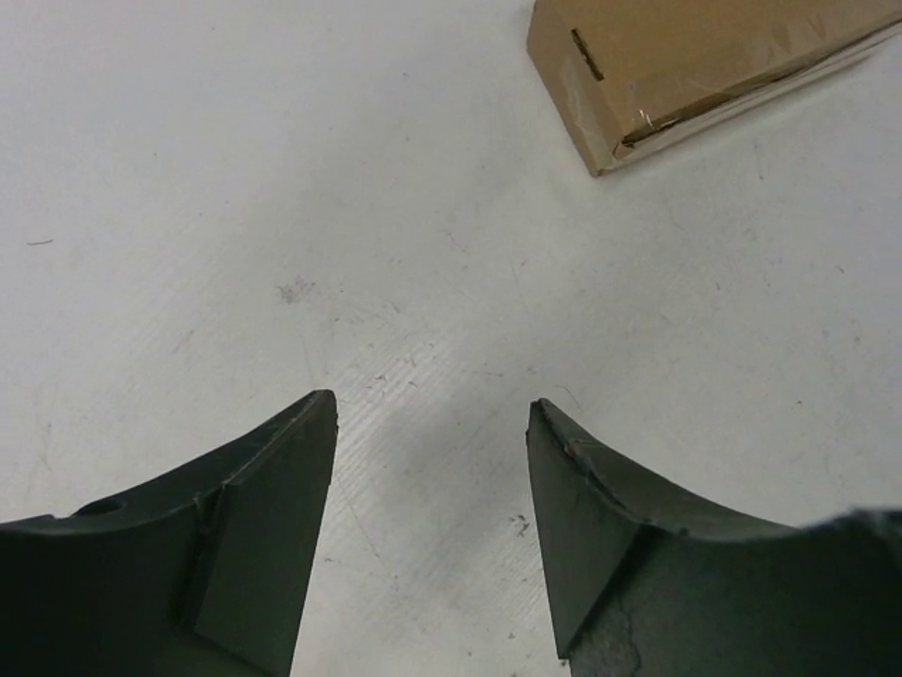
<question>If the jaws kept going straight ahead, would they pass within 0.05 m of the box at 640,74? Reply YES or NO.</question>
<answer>NO</answer>
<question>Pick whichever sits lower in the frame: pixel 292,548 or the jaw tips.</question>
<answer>In the frame, pixel 292,548 appears lower than the jaw tips.</answer>
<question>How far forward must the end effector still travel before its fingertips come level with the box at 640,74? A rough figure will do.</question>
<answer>Close to 0.19 m.</answer>
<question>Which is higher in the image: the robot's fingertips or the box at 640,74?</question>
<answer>The box at 640,74 is higher in the image.</answer>
